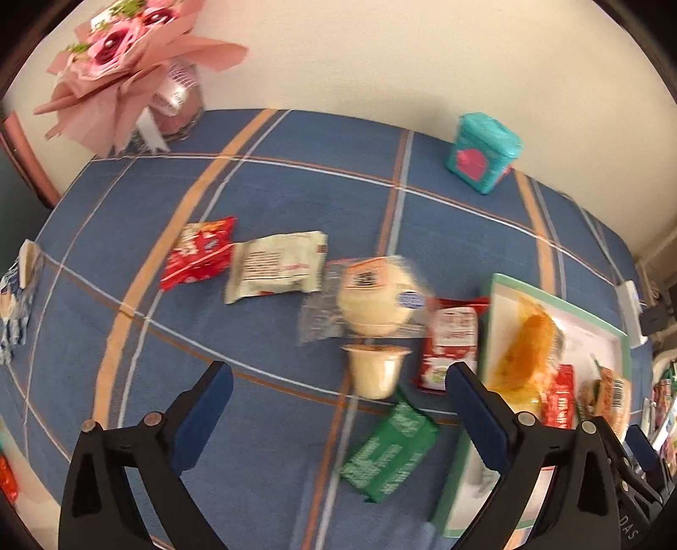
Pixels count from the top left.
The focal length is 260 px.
Which is further into the scene, point <276, 149> or the tray near <498, 282>? Answer: Point <276, 149>
The tablecloth near <270, 177>: more than 13 cm from the lens or not? Reply YES or NO. Answer: YES
Compared with point <220, 429>, is point <428, 250> closer to the camera? Reply YES or NO. Answer: NO
In this picture, how far from the camera is point <492, 350>? Answer: 21.4 cm
need distance the tray near <498, 282> to the tablecloth near <270, 177> Answer: 27.5 cm
distance camera point <235, 191> Answer: 26.8 cm
Say the depth of point <194, 437>. Answer: 6.6 cm
